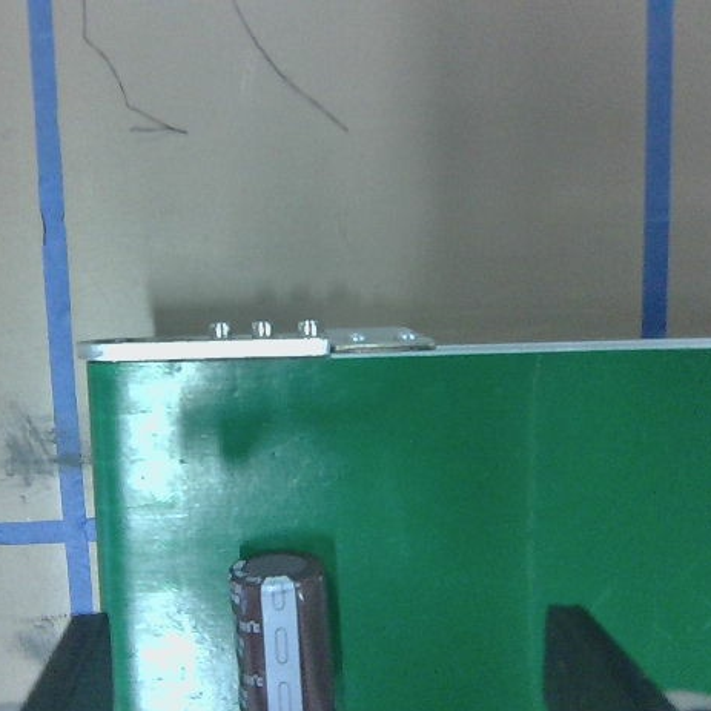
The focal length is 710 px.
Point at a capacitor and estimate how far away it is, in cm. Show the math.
Location: (284, 656)
Endpoints: (237, 649), (331, 642)
Size in the image = sqrt((331 - 237)^2 + (649 - 642)^2) = 94 px
True size: about 3.1 cm
Depth = focal length * true size / size in the image = 710 * 3.1 / 94 = 23.4 cm
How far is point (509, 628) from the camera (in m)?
0.235
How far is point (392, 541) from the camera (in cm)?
23.4
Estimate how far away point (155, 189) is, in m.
0.291
